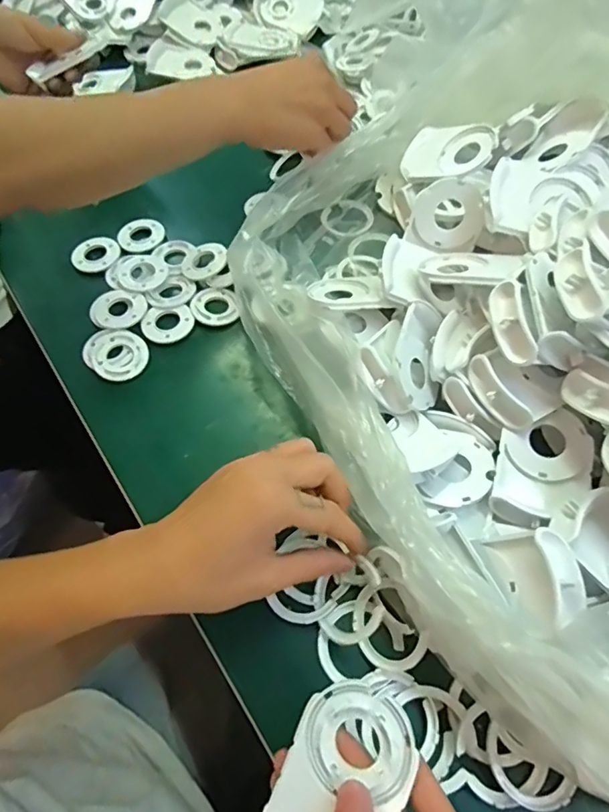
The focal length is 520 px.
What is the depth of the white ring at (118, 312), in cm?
45.2
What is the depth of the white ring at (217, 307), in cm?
45.7
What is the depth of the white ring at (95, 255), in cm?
49.5
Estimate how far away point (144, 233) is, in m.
0.51
